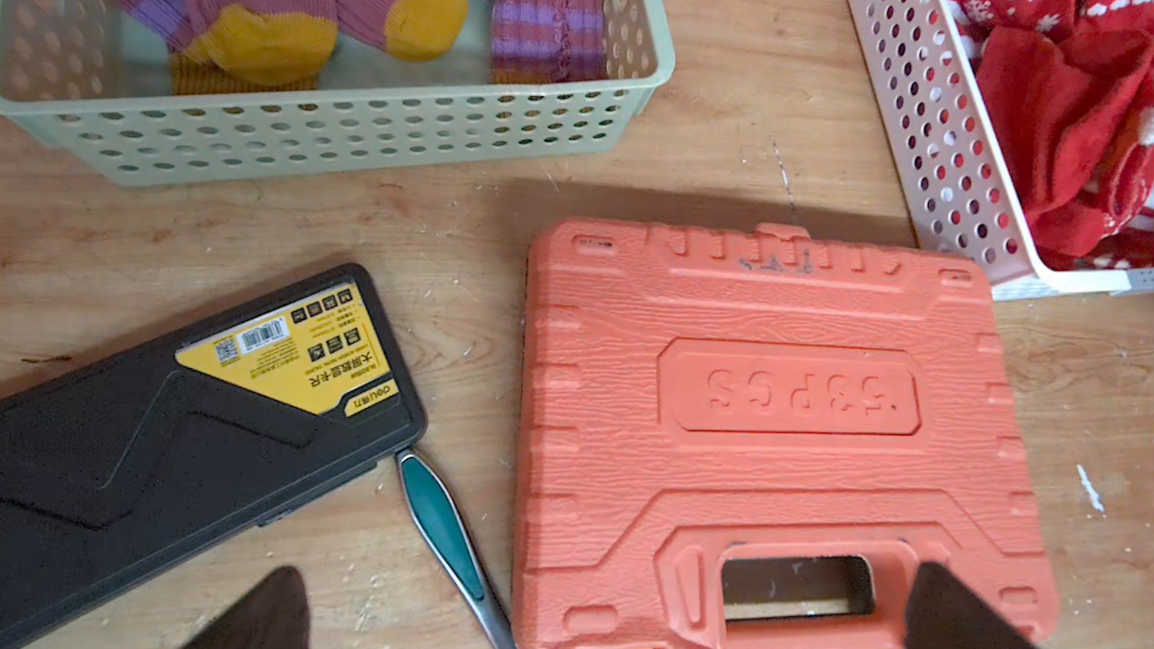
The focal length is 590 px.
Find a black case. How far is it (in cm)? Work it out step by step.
Position in the image: (44, 502)
Opposite edges: (5, 399), (96, 605)
Apparent size = √((96 − 5)² + (605 − 399)²) = 225 px
Actual size ≈ 8.9 cm
Depth = focal length × actual size / apparent size = 590 × 8.9 / 225 = 23.3 cm
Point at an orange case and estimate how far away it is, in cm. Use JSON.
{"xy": [770, 396], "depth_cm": 28.4}
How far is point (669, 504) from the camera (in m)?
0.257
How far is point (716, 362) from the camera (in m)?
0.284
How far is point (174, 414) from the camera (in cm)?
25.4
